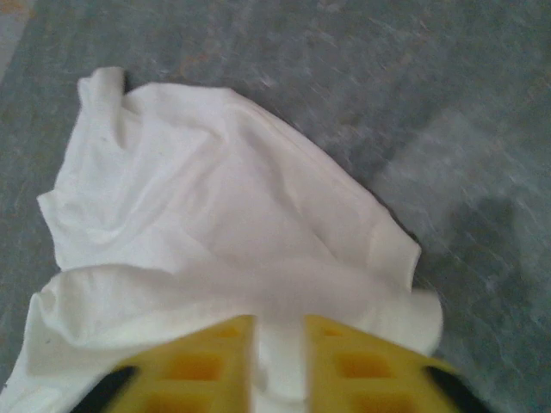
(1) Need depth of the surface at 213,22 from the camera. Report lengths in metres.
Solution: about 0.244 metres
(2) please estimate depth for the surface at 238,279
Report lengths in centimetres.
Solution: about 18.5 centimetres
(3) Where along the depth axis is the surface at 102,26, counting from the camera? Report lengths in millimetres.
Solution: about 315 millimetres
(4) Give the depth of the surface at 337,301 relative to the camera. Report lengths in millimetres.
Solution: about 158 millimetres
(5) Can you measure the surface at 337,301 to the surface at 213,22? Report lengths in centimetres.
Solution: about 21.1 centimetres
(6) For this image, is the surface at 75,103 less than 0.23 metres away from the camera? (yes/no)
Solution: no
